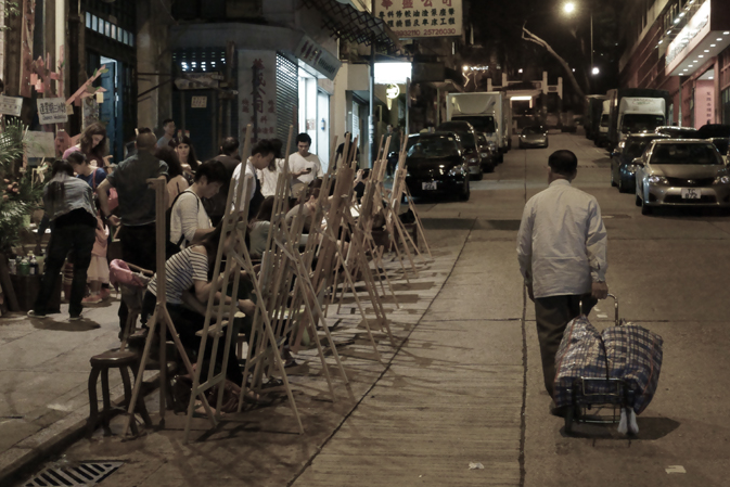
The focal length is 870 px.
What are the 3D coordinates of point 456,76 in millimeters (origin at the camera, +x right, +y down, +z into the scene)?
(5557, -10187, 53254)

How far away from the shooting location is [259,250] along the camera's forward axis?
7597 millimetres

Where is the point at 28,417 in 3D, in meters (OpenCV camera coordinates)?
(-2.27, 1.17, 5.88)

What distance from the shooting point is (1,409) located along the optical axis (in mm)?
6065

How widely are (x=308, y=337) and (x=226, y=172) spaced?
2.08 meters

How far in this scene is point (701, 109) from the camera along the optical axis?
1799 inches

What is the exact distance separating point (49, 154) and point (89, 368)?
4908mm

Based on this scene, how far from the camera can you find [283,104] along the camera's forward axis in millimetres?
22698

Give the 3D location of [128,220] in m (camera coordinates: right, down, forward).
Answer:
(-2.27, -0.22, 8.36)

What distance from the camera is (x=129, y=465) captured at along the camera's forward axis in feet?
17.0

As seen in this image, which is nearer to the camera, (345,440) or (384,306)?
(345,440)

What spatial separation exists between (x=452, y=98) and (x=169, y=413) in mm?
35480

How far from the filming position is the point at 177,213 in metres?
7.16

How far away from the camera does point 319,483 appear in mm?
4781

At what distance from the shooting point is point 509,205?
20.9m

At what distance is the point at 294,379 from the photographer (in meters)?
7.14

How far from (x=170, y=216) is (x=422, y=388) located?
2.60 meters

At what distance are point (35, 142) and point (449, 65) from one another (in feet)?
181

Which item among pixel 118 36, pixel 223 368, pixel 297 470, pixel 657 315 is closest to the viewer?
pixel 297 470

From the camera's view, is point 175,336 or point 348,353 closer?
point 175,336

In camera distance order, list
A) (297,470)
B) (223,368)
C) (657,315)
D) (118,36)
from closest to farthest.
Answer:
1. (297,470)
2. (223,368)
3. (657,315)
4. (118,36)

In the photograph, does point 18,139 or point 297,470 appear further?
point 18,139

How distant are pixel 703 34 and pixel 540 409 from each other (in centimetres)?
3199
